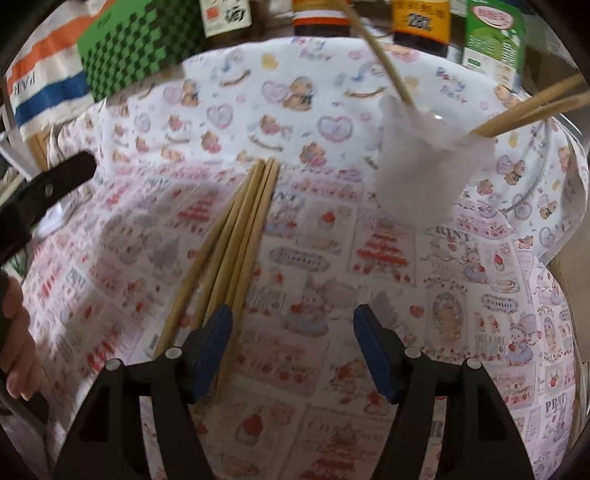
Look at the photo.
- Please report the distance between the lens and the cup at pixel [424, 174]. Reply in plain English.
- That's 5.2 inches.
- Give me the range from the camera to the point at [362, 116]. Reply in plain English.
- The point at [362, 116] sits about 7.2 inches away.
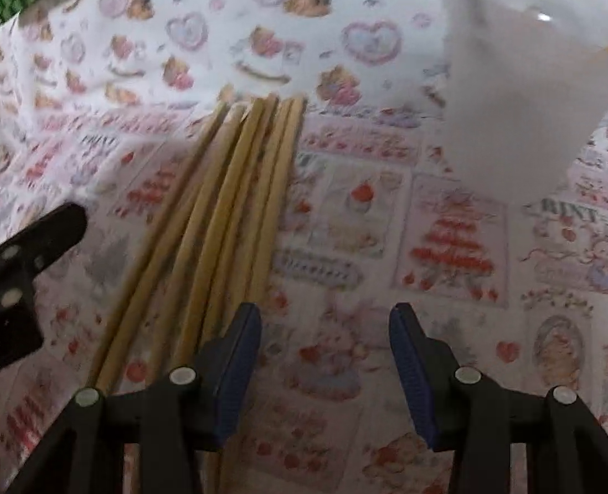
- Please report the distance between the lens and the translucent plastic cup at pixel [532, 93]. Reply in plain English.
- That's 3.7 inches.
- Give me the range from the camera to the point at [395, 217]. Reply in plain English.
- The point at [395, 217] sits about 6.3 inches away.
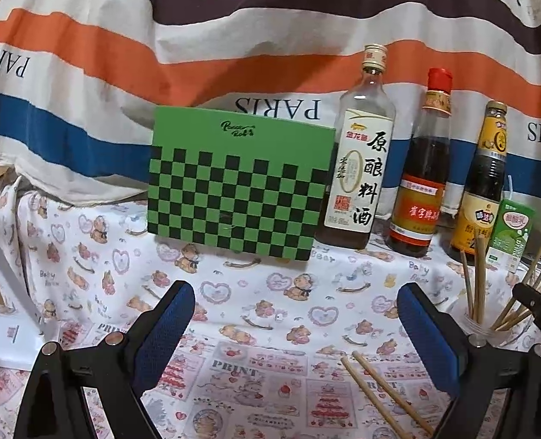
- Please report the distance between the lens and the point at [103, 265]. Reply in plain English.
- That's 11.7 inches.
- Give me the range from the camera to the green checkered box at pixel [238, 186]. Reply in plain English.
- The green checkered box at pixel [238, 186] sits about 9.3 inches away.
